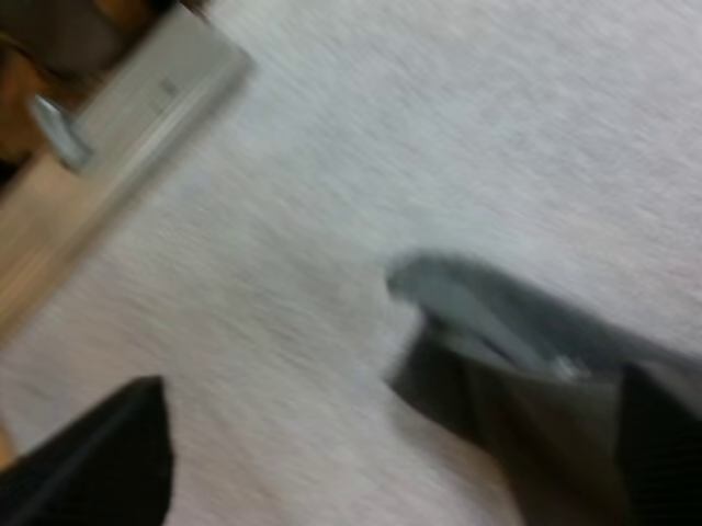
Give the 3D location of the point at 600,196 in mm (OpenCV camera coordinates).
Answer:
(99, -31, 275)

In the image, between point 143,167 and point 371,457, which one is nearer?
point 371,457

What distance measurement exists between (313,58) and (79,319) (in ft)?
0.631

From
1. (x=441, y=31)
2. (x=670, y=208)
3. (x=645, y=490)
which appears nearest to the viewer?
(x=645, y=490)

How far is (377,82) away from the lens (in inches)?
13.34

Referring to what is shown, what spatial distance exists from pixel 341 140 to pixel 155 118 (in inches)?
4.69

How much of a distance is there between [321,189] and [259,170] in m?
0.041

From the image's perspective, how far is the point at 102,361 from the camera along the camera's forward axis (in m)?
0.356

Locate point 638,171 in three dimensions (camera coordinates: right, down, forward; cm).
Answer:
(11.3, -4.1, 27.2)

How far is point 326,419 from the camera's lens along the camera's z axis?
0.294 meters

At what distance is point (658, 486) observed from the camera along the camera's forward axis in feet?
0.297

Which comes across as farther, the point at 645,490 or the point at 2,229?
the point at 2,229

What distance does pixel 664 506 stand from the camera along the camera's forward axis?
9.0cm

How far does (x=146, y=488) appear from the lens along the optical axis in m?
0.095

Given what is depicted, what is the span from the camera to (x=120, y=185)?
0.380 m

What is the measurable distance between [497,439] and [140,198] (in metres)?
0.240

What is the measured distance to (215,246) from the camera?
349 millimetres

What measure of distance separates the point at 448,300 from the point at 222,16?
22.9 cm

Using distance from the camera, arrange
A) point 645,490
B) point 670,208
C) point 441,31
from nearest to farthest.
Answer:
point 645,490, point 670,208, point 441,31

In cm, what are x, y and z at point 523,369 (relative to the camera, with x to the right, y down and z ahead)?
(6.5, 3.8, 26.2)

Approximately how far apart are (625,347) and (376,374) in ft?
0.332

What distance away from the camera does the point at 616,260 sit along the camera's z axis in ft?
0.869

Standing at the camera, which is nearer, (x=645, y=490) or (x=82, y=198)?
(x=645, y=490)
